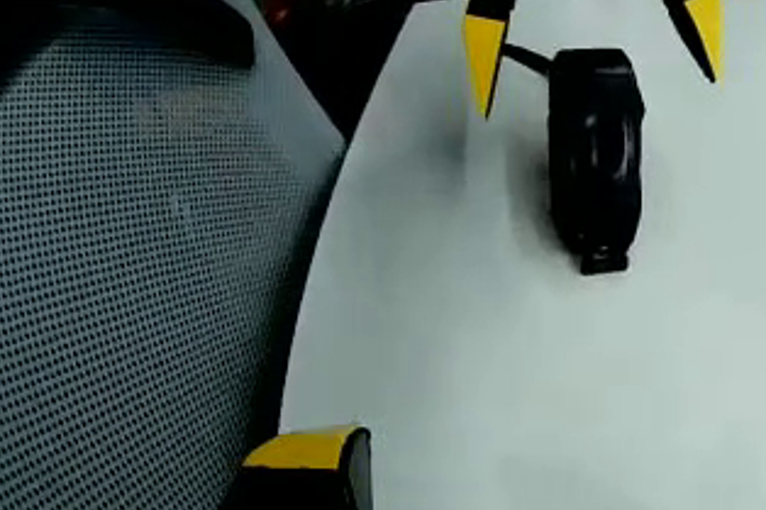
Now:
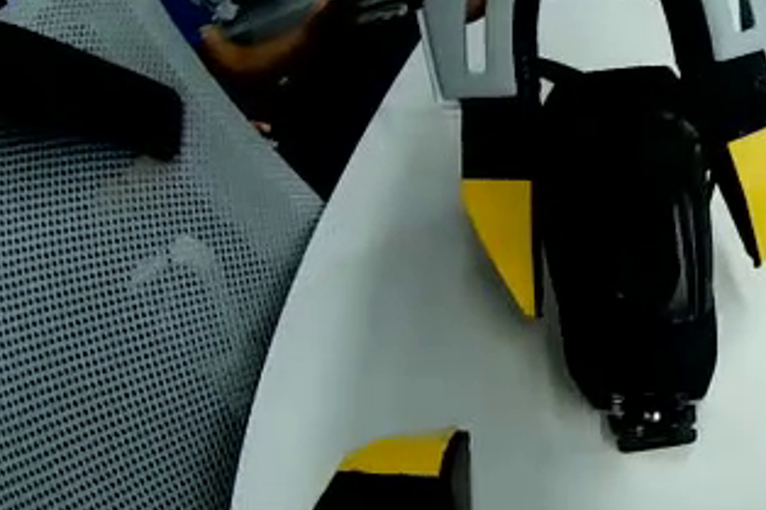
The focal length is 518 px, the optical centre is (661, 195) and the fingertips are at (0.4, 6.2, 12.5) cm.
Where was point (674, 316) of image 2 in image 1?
[617, 180]
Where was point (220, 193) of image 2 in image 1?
[271, 115]
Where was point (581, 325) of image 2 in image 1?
[558, 178]
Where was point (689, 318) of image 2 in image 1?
[626, 182]
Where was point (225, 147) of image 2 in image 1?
[274, 78]
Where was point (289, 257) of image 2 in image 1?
[318, 178]
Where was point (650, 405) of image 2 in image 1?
[603, 240]
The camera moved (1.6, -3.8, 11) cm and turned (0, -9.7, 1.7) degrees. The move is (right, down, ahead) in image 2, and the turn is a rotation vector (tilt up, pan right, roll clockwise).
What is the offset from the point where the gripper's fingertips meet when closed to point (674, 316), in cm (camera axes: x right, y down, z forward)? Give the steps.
In image 1: (617, 180)
Lens distortion: small
Without the rotation = (617, 180) rotated by (0, 9.7, -1.7) degrees = (704, 180)
Disparity in y = 180 - 316 = -136 px
Pixels from centre = 180 - 195 = -15 px
Depth = (focal length * move down - pixels from centre * move ahead) / disparity = (518 * (-3.8) - (-15) * 11) / (-136) = (-1968.4 - (-165)) / (-136) = -1803.4 / (-136) = 13.3 cm
Right of the camera = (x - centre x) * depth / focal length = (674 - 661) * 13.3 / 518 = 0.3 cm
Down from the camera = (y - centre y) * depth / focal length = (316 - 195) * 13.3 / 518 = 3.1 cm
From the fingertips = (right, down, depth) - fingertips = (0.3, 3.1, 13.3) - (0.4, 6.2, 12.5) = (-0.1, -3.1, 0.8) cm
Is that point where the fingertips would close? no
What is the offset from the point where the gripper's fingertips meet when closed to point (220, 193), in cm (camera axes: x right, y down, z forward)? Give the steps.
In image 1: (271, 115)
Lens distortion: too large to triangulate
Depth ≈ 18.2 cm
Right of the camera ≈ -21.2 cm
Down from the camera ≈ -0.1 cm
From the fingertips = (right, down, depth) - fingertips = (-21.2, -0.1, 18.2) - (0.4, 6.2, 12.5) = (-21.6, -6.3, 5.7) cm
Is that point where the fingertips would close? no
